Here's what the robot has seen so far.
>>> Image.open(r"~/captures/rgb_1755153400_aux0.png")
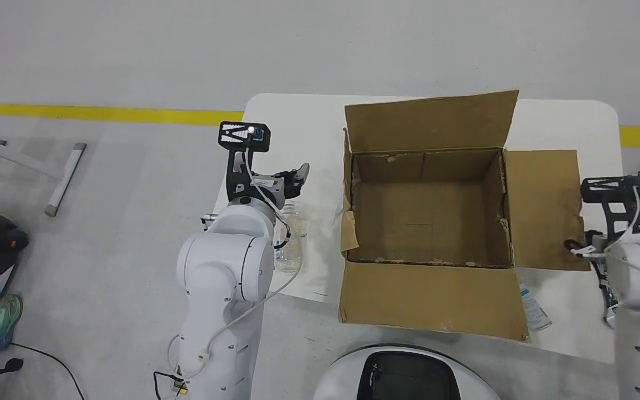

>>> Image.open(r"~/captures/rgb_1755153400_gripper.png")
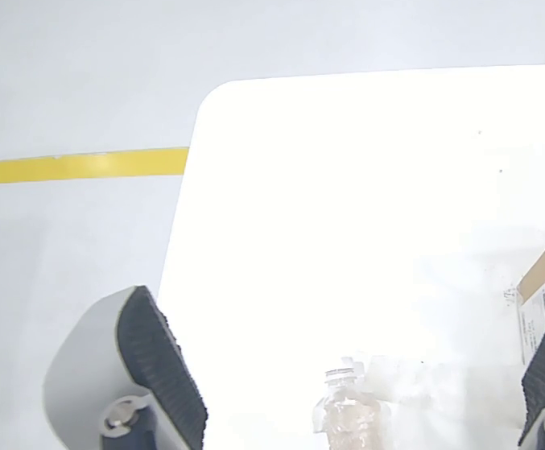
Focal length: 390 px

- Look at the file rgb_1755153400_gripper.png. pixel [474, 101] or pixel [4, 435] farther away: pixel [4, 435]
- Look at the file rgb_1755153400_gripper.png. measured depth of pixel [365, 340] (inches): 14.9
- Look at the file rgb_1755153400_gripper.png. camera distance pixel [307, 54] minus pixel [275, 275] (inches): 37.5
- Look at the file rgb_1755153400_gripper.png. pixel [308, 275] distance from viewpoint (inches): 17.0
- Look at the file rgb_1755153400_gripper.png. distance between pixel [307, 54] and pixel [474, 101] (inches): 41.2
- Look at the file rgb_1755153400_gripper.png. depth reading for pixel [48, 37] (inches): 75.8
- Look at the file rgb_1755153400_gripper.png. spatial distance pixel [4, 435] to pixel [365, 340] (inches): 54.3
